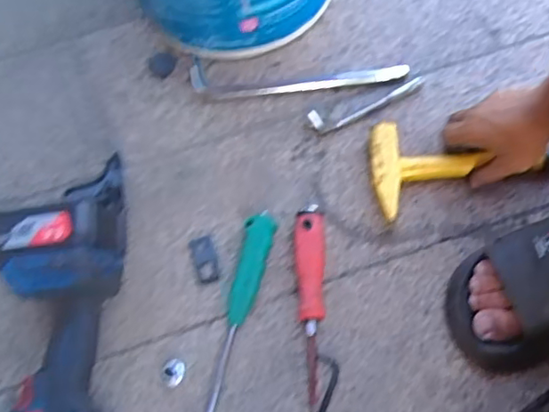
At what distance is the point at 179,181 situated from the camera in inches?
25.81

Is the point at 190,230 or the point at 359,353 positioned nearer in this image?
the point at 359,353

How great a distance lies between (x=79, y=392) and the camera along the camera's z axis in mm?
533

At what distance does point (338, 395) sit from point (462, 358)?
0.402ft

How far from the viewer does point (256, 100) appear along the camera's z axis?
0.69 metres

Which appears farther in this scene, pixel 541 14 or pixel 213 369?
pixel 541 14

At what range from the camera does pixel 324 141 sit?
0.65 m

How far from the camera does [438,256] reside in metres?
0.58

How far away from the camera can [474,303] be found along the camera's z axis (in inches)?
21.10

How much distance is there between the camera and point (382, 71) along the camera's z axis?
665 mm

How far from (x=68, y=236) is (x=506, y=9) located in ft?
1.81

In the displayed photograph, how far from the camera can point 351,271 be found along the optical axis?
592 millimetres

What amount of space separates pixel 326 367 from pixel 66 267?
0.25 m

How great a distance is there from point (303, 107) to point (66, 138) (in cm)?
27.2

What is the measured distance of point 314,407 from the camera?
1.770 ft

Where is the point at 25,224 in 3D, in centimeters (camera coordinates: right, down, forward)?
(-21.9, 1.7, 55.1)

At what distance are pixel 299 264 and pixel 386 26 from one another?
0.32 metres

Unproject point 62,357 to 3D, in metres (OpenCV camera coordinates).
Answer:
(-0.187, 0.136, 0.547)

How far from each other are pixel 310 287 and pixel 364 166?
0.15 meters

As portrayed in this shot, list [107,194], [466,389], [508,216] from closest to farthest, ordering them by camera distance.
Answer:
[466,389] < [508,216] < [107,194]

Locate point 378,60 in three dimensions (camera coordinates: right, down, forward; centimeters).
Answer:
(12.4, -17.2, 68.8)

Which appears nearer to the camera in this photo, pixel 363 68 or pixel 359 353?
pixel 359 353

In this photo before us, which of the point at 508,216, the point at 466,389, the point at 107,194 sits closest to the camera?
the point at 466,389
